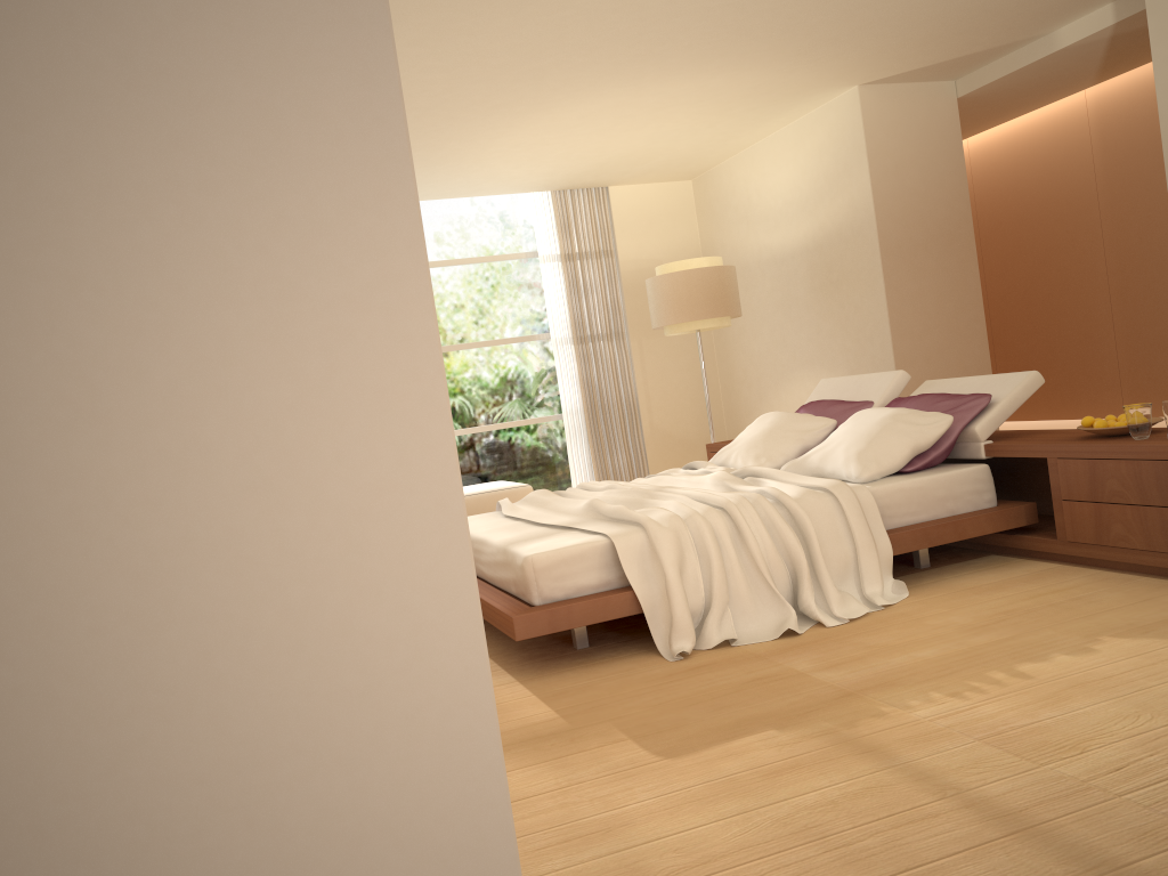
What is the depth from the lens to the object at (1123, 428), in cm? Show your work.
Opposite edges: (1076, 429), (1164, 418)
Physical size parallel to the image plane ≈ 38.5 cm
Size in the image = √((1164 - 1076)² + (429 - 418)²) = 89 px
Focal length ≈ 1010 px
Distance from the camera = focal length · physical size / size in the image = 1010 · 38.5 / 89 = 436.9 cm
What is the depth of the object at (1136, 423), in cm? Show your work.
Opposite edges: (1138, 403), (1138, 440)
Physical size parallel to the image plane ≈ 15.3 cm
Size in the image = 440 - 403 = 37 px
Distance from the camera = focal length · physical size / size in the image = 1010 · 15.3 / 37 = 417.6 cm
